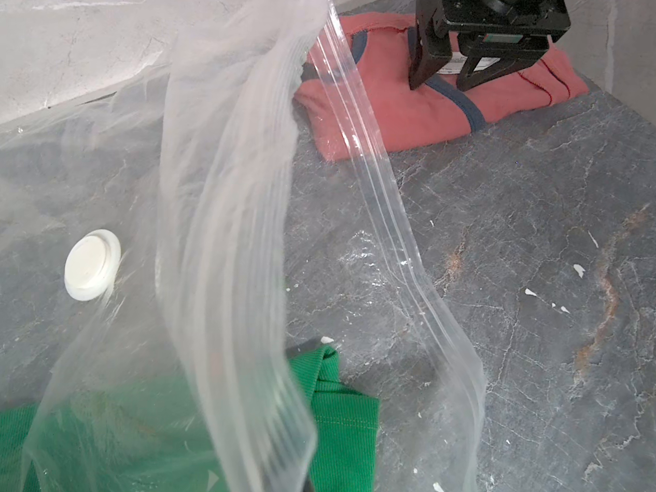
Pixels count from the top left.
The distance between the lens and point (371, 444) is 22 centimeters.
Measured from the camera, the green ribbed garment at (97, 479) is 20 centimeters away.
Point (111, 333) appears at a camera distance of 24 centimeters.
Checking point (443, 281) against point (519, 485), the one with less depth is point (519, 485).
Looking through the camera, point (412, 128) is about 35 centimeters away.
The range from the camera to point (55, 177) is 30 centimeters.
